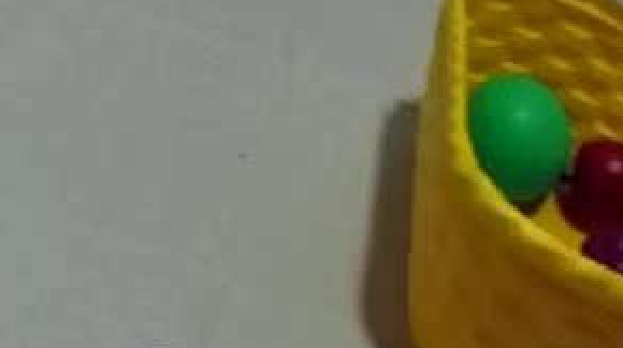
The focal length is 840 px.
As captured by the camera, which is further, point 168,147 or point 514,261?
point 168,147

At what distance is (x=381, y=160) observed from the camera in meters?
0.435

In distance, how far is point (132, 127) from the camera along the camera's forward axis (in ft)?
1.302

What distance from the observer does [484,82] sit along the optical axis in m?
0.425

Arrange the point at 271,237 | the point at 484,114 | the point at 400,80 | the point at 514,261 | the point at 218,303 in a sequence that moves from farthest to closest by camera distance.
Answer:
the point at 400,80 → the point at 484,114 → the point at 271,237 → the point at 218,303 → the point at 514,261

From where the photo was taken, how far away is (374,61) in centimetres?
50.1

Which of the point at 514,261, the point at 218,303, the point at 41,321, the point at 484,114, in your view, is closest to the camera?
the point at 514,261

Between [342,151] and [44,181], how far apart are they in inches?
6.07

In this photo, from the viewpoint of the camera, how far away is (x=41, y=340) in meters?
0.299

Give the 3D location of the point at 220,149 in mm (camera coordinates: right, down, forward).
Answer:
(-44, -12, 405)

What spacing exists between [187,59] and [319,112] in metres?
0.077

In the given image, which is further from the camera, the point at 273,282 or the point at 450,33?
the point at 273,282

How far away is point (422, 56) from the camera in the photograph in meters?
0.519

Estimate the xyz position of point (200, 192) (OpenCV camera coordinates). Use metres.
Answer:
(-0.051, 0.008, 0.380)

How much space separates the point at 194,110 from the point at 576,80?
0.214 m

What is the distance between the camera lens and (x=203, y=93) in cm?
43.2

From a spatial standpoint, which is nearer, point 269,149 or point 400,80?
point 269,149

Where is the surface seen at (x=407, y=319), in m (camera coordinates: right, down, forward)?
(0.043, 0.063, 0.363)

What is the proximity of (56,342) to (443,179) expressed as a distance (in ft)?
0.506

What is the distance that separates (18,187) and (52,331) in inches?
3.02

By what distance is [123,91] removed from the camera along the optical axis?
0.413 meters

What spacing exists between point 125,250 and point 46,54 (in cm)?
13.4

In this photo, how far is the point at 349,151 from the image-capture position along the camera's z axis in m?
0.433
